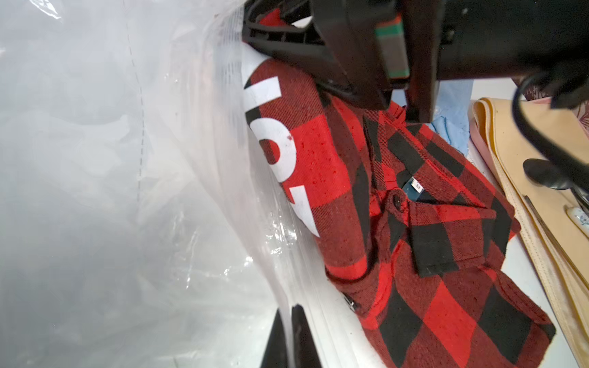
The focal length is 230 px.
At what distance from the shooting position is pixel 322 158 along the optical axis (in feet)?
0.404

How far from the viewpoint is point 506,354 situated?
0.184m

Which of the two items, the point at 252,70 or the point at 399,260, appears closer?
the point at 252,70

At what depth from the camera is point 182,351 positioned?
150mm

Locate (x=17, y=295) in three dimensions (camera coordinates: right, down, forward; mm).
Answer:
(-171, 65, 135)

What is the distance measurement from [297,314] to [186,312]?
0.113 meters

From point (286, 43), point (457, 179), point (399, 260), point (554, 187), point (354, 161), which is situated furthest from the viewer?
point (554, 187)

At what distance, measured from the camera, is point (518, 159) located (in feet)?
1.082

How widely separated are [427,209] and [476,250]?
0.174 feet

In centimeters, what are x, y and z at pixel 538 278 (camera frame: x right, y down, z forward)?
(27.7, 10.2, 26.9)

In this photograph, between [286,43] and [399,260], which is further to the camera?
[399,260]

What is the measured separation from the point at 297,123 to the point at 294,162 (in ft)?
0.064

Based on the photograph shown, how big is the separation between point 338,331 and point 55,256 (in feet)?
0.685

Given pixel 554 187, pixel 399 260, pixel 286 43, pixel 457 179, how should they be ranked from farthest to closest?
pixel 554 187 > pixel 457 179 > pixel 399 260 > pixel 286 43

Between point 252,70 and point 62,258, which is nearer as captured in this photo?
point 252,70

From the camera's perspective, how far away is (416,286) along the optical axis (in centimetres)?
18.7

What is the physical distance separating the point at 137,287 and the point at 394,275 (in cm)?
19.0

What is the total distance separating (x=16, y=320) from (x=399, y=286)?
25.5 centimetres

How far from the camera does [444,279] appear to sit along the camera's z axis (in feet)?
0.643

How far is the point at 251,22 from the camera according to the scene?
0.122m

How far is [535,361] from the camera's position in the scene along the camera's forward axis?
0.608ft

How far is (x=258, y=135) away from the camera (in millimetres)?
129

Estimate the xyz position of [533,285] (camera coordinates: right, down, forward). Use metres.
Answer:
(0.267, 0.106, 0.264)
